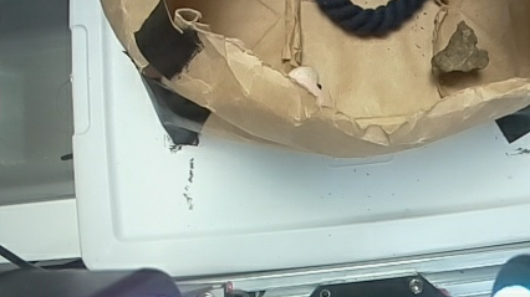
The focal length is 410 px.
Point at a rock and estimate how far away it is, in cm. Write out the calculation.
Pixel: (459, 51)
Opposite edges: (441, 74), (477, 39)
Size in pixels = √((477 - 441)² + (74 - 39)²) = 50 px
Actual size ≈ 3.2 cm
Depth = focal length · actual size / size in pixels = 410 · 3.2 / 50 = 26.2 cm
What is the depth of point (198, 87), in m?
0.181
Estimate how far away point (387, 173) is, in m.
0.281
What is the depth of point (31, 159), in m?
0.367
